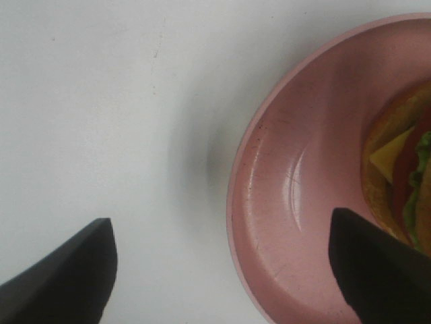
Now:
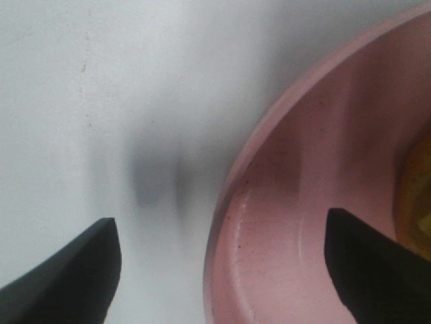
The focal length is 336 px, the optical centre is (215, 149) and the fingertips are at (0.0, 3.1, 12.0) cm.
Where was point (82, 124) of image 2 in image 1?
[150, 93]
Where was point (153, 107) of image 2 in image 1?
[198, 85]
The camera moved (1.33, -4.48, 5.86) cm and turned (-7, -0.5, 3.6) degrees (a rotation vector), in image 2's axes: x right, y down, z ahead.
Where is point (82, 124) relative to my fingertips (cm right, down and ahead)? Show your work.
Match in image 1: (150, 93)
Lens distortion: small
Without the rotation = (150, 93) rotated by (7, 0.5, -3.6) degrees = (146, 54)
Disparity in y = 54 - 124 = -70 px
Pixels from centre = 54 - 149 = -95 px
Depth = (focal length × move down - pixels from centre × move ahead) / disparity = (336 × (-4.48) - (-95) × 5.86) / (-70) = (-1505.28 - (-556.7)) / (-70) = -948.58 / (-70) = 13.6 cm
Right of the camera = (x - centre x) × depth / focal length = (82 - 215) × 13.6 / 336 = -5.4 cm
Down from the camera = (y - centre y) × depth / focal length = (124 - 149) × 13.6 / 336 = -1.0 cm
From the fingertips = (right, down, depth) - fingertips = (-5.4, -1.0, 13.6) - (0.0, 3.1, 12.0) = (-5.4, -4.1, 1.6) cm
Between the fingers? no
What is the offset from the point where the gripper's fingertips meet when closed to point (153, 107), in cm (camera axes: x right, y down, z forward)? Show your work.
Match in image 1: (198, 85)
Lens distortion: small
Without the rotation = (198, 85) rotated by (7, 0.5, -3.6) degrees = (195, 42)
Disparity in y = 42 - 107 = -65 px
Pixels from centre = 42 - 149 = -107 px
Depth = (focal length × move down - pixels from centre × move ahead) / disparity = (336 × (-4.48) - (-107) × 5.86) / (-65) = (-1505.28 - (-627.02)) / (-65) = -878.26 / (-65) = 13.5 cm
Right of the camera = (x - centre x) × depth / focal length = (153 - 215) × 13.5 / 336 = -2.5 cm
Down from the camera = (y - centre y) × depth / focal length = (107 - 149) × 13.5 / 336 = -1.7 cm
From the fingertips = (right, down, depth) - fingertips = (-2.5, -1.7, 13.5) - (0.0, 3.1, 12.0) = (-2.5, -4.8, 1.5) cm
Between the fingers? no
